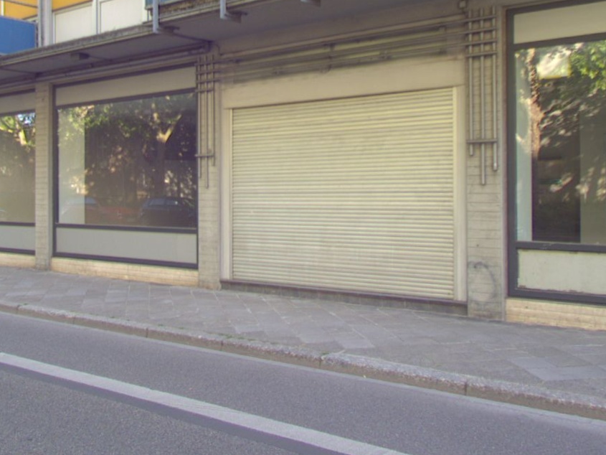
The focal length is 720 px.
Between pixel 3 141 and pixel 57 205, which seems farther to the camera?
pixel 3 141

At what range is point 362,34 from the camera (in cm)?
901

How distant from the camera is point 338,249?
9.47 metres

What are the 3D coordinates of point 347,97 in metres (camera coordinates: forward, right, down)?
(9.33, 0.55, -1.62)

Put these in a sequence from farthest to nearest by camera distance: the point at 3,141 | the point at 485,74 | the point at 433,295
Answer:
1. the point at 3,141
2. the point at 433,295
3. the point at 485,74

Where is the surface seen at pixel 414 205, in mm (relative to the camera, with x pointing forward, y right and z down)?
(8878, 1304, -261)

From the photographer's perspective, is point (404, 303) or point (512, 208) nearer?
point (512, 208)

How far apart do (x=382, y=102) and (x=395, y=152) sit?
2.08 ft

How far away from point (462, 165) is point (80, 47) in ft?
19.1

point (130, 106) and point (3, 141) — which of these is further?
point (3, 141)

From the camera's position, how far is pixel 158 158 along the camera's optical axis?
20.5m

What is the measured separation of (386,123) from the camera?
899 centimetres

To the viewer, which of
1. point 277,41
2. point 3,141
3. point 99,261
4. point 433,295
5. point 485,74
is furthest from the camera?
point 3,141

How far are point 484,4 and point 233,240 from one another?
4499 millimetres

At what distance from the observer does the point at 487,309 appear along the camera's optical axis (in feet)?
27.5

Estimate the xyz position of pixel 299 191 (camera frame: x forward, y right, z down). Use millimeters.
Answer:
(9718, -68, -479)

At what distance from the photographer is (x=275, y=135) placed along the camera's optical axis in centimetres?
989

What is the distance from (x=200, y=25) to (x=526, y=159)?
4239 mm

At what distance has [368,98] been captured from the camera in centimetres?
920

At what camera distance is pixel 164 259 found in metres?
11.1

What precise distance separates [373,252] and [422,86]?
6.71 feet

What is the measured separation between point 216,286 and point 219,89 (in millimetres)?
2786

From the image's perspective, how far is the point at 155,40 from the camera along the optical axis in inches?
393
